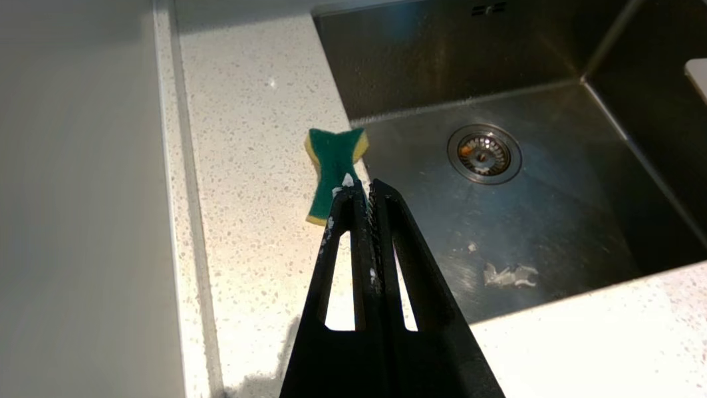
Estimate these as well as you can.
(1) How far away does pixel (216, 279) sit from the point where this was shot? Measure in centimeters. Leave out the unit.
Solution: 34.3
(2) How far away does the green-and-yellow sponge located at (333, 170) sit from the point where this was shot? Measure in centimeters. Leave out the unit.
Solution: 37.7
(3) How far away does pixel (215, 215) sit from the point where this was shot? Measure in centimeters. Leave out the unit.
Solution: 37.2
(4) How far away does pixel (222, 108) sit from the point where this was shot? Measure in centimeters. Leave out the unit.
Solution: 43.4
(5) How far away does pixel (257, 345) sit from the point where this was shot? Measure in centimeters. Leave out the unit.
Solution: 31.8
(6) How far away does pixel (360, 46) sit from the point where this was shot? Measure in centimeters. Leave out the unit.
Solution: 60.1
